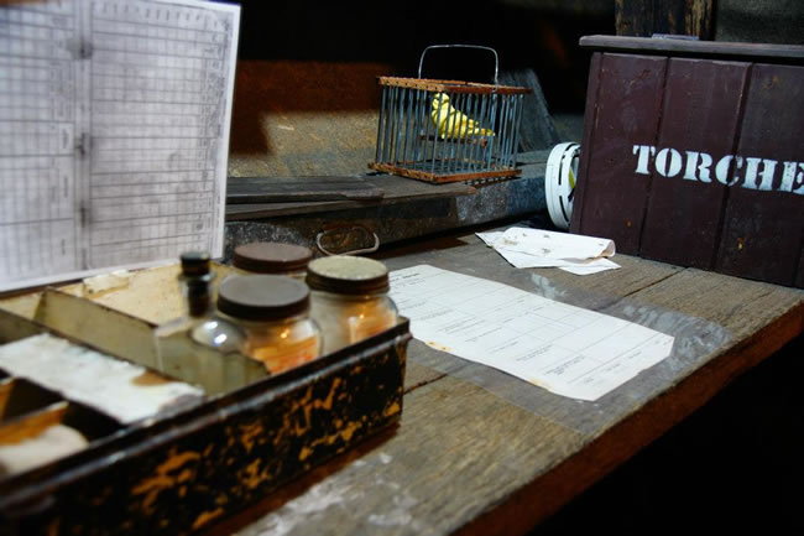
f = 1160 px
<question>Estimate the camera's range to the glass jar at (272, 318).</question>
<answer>~31.3 in</answer>
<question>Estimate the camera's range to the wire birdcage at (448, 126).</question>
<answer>~55.5 in</answer>
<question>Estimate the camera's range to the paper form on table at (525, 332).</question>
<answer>~42.7 in</answer>
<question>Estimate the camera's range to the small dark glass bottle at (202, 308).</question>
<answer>~32.0 in</answer>
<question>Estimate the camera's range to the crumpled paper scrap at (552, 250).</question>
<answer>~53.7 in</answer>
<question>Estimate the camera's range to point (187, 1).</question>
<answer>~35.6 in</answer>
